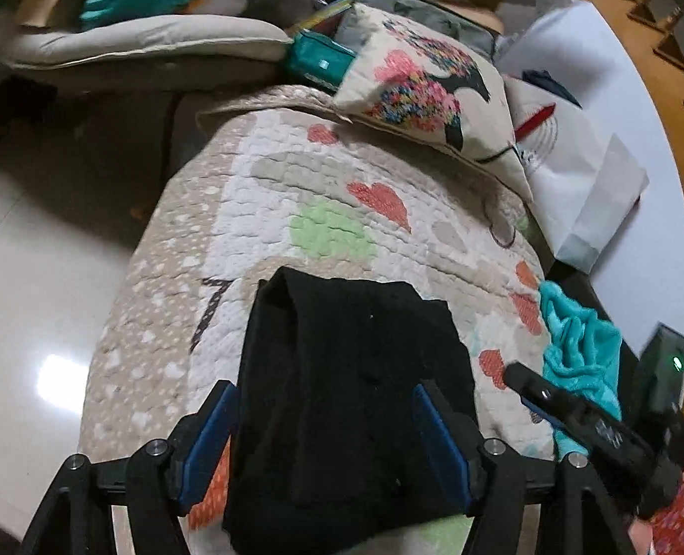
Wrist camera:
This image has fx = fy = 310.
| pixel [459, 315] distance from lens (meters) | 0.360 |
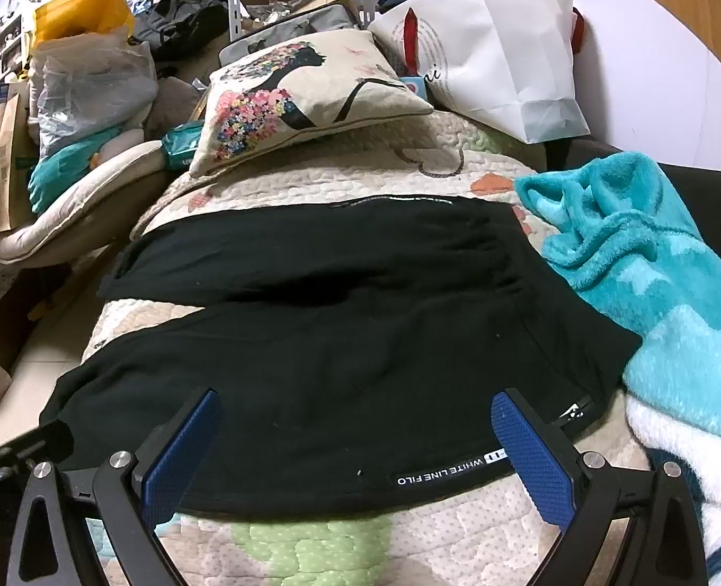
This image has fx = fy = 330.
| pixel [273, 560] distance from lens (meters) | 0.133 |
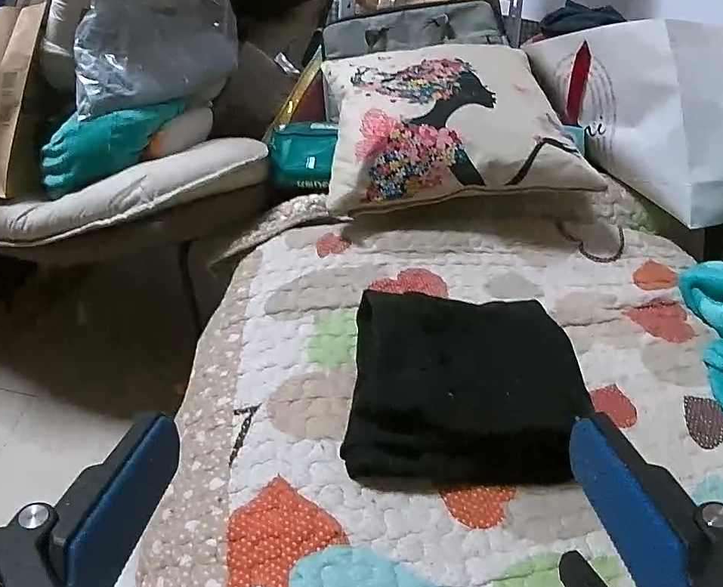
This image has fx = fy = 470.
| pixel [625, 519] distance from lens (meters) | 0.078 |
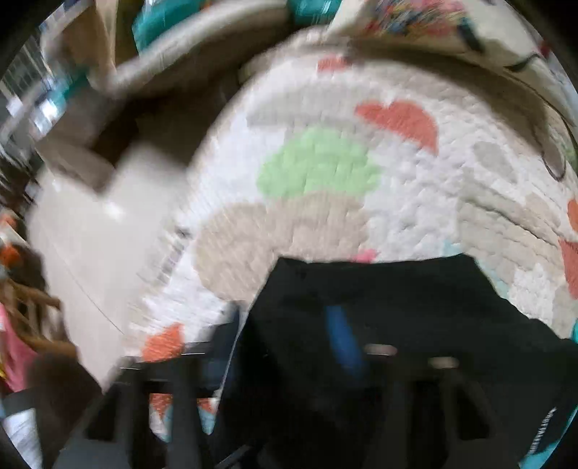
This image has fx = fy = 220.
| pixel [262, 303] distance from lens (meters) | 0.139 |
